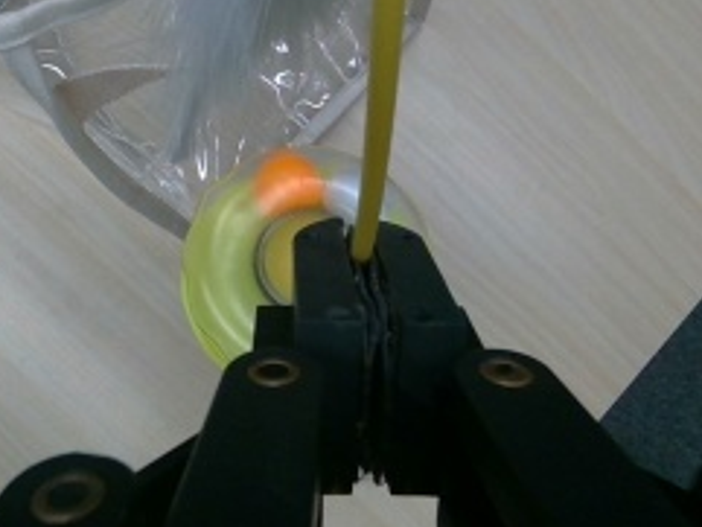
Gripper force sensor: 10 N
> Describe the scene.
A black gripper holds a thin yellow stick above a pale wood-grain surface. Beneath it is a round, translucent yellow-green object with an orange patch, next to a clear plastic bag with grey edging. A dark blue-grey area shows at the right edge.
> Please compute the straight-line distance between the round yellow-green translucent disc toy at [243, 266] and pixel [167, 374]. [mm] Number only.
236
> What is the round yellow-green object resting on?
A pale wood-grain surface.
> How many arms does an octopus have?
An octopus has eight arms.
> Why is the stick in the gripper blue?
The stick held in the gripper is actually yellow, not blue.
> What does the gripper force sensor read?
The gripper force sensor reads 10 N.
